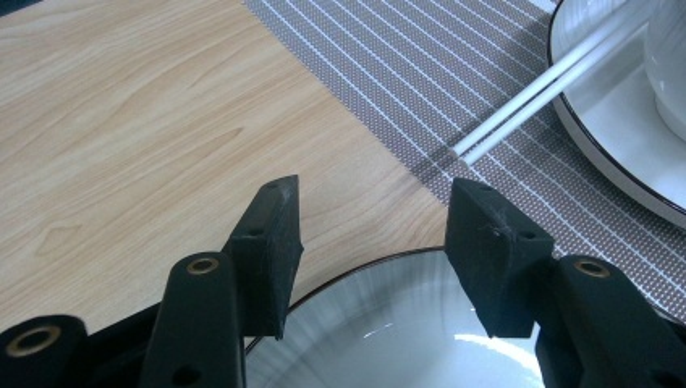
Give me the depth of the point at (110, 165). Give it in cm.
18.5 centimeters
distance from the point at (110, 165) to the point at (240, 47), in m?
0.104 meters
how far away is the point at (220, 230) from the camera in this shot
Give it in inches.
6.5 inches
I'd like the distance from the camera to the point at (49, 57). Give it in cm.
22.4 centimeters
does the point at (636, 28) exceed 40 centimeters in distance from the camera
nope
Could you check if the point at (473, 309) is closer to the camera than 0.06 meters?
nope
